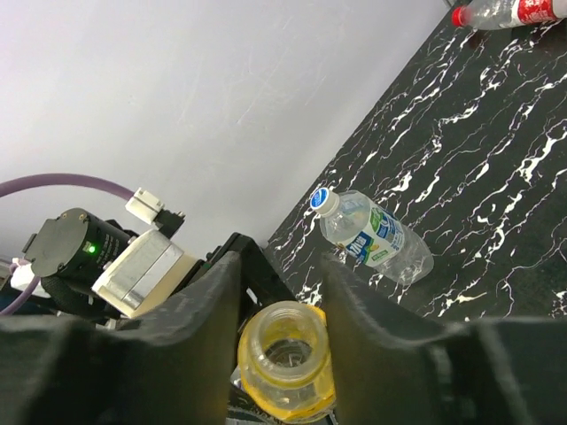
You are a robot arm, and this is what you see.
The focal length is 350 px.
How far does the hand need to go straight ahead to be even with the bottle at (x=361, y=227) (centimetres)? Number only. 16.5
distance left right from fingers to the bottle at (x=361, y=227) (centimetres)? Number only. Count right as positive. +8.7
